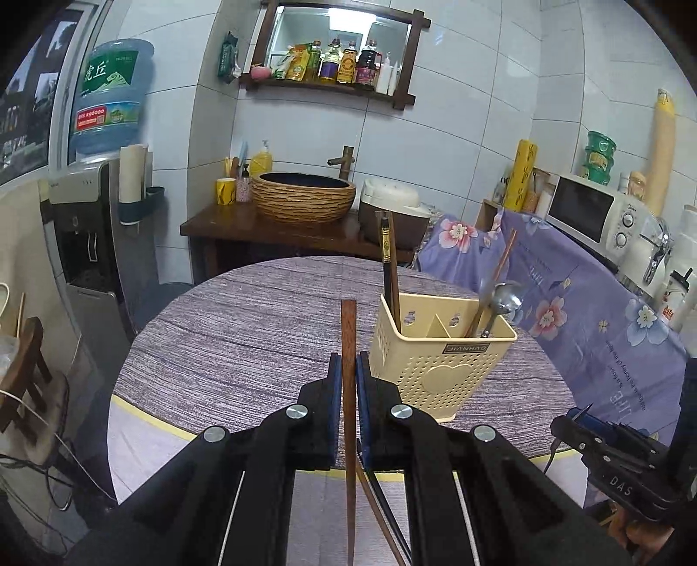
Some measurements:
- closer to viewer point (478, 366) vs point (218, 336): point (478, 366)
- point (280, 260) to point (376, 265) dist (centimeters): 24.2
- lens-to-point (376, 265) distance (centimeters): 68.8
- Distance (point (218, 336), point (390, 518)) (centimeters): 34.3
